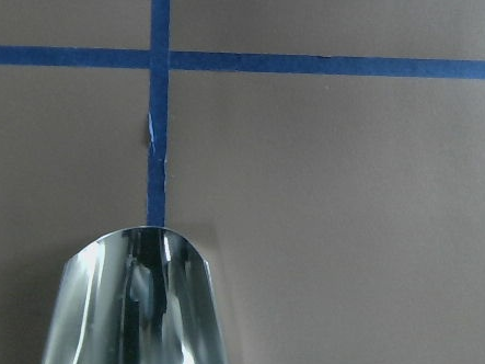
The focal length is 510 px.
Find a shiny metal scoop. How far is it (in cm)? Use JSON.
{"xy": [135, 325], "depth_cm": 25.5}
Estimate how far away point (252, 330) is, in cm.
28.0
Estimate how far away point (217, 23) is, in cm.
27.3
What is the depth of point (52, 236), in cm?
27.3
